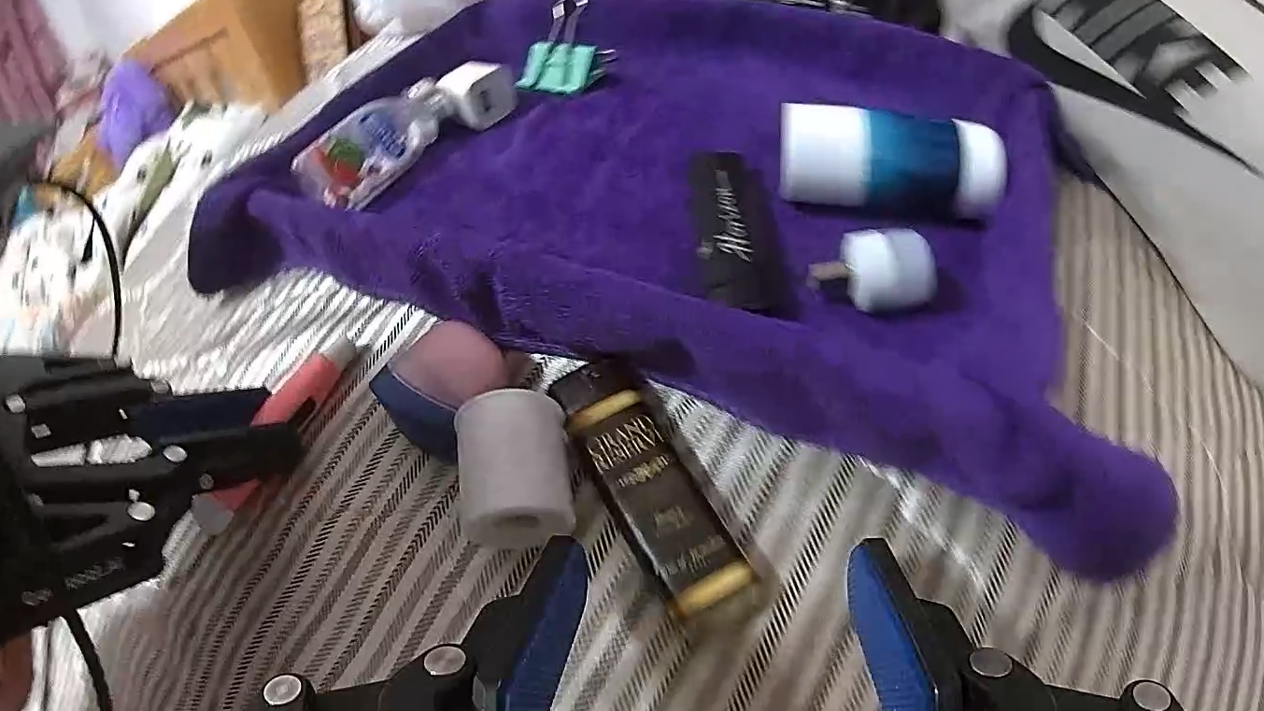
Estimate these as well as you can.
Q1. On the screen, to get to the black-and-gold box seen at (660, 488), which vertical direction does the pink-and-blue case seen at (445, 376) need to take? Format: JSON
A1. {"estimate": "down"}

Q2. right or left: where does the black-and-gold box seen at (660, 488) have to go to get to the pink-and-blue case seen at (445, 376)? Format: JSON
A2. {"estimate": "left"}

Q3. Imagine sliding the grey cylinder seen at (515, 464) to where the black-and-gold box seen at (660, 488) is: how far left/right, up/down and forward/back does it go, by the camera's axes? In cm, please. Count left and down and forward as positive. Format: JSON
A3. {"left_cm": -3.3, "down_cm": 0.6, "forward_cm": 1.1}

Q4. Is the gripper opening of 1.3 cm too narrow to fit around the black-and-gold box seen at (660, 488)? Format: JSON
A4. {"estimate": true}

